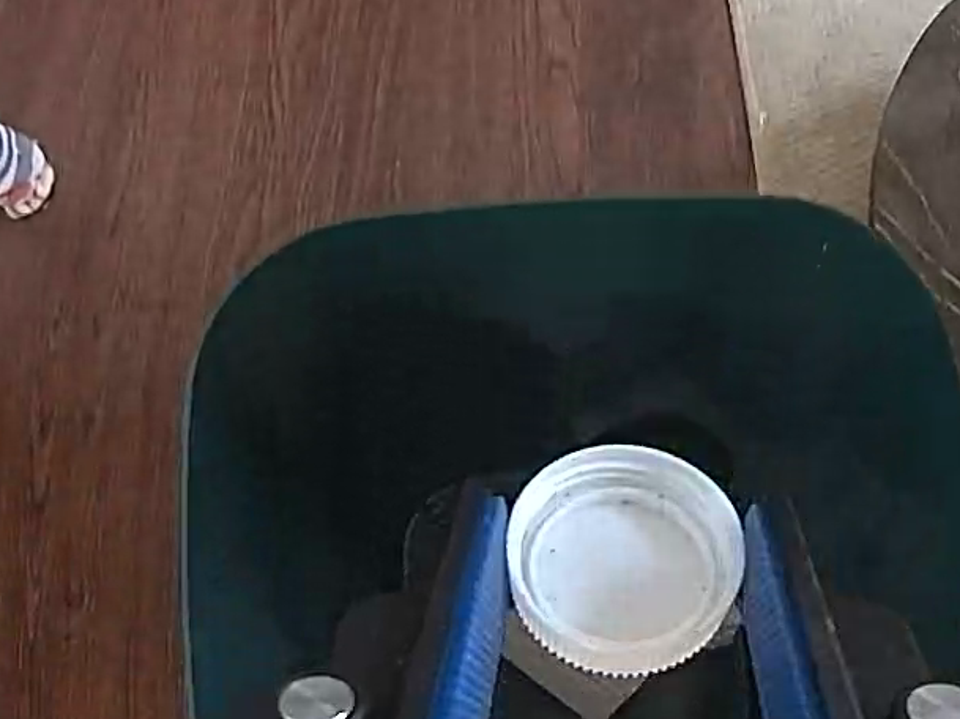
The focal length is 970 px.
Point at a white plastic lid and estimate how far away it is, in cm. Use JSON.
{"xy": [628, 551], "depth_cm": 12.4}
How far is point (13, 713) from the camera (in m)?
0.446
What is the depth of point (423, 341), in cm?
35.1
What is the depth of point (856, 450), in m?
0.354
